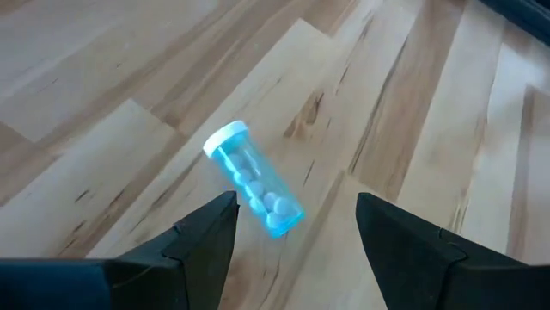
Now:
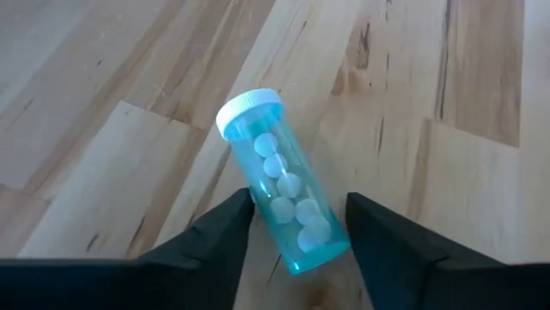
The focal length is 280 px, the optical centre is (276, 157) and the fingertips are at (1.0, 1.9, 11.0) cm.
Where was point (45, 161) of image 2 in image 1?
[59, 128]
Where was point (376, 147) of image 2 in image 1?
[303, 181]
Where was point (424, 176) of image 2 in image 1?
[328, 208]
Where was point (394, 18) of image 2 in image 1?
[341, 94]
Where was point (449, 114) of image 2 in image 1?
[357, 171]
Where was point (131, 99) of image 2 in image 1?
[138, 99]
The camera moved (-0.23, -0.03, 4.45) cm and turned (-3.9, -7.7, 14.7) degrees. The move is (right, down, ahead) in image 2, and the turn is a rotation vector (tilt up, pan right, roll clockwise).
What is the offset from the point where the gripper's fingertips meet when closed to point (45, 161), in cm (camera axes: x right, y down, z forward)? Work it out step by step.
Same point in image 1: (59, 128)
Lens distortion: small
Corrected for the turn = (59, 128) rotated by (3.9, 7.7, -14.7) degrees = (111, 159)
Shift in x = 111 - 45 = 66 px
Pixels from centre = 111 - 276 = -165 px
Depth = (focal length × move right - pixels from centre × move ahead) / shift = (280 × (-0.23) - (-165) × 4.45) / 66 = (-64.4 - (-734.25)) / 66 = 669.85 / 66 = 10.1 cm
Right of the camera = (x - centre x) × depth / focal length = (45 - 276) × 10.1 / 280 = -8.3 cm
Down from the camera = (y - centre y) × depth / focal length = (161 - 157) × 10.1 / 280 = 0.1 cm
From the fingertips = (right, down, depth) - fingertips = (-8.3, 0.1, 10.1) - (1.0, 1.9, 11.0) = (-9.3, -1.8, -0.9) cm
Between the fingers? no
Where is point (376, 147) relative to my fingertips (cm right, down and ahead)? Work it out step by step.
Same point in image 1: (303, 181)
Lens distortion: small
Corrected for the turn = (303, 181) rotated by (3.9, 7.7, -14.7) degrees = (344, 150)
Shift in x = 344 - 376 = -32 px
Pixels from centre = 344 - 276 = 68 px
Depth = (focal length × move right - pixels from centre × move ahead) / shift = (280 × (-0.23) - 68 × 4.45) / (-32) = (-64.4 - 302.6) / (-32) = -367 / (-32) = 11.5 cm
Right of the camera = (x - centre x) × depth / focal length = (376 - 276) × 11.5 / 280 = 4.1 cm
Down from the camera = (y - centre y) × depth / focal length = (147 - 157) × 11.5 / 280 = -0.4 cm
From the fingertips = (right, down, depth) - fingertips = (4.1, -0.4, 11.5) - (1.0, 1.9, 11.0) = (3.1, -2.3, 0.5) cm
Between the fingers? no
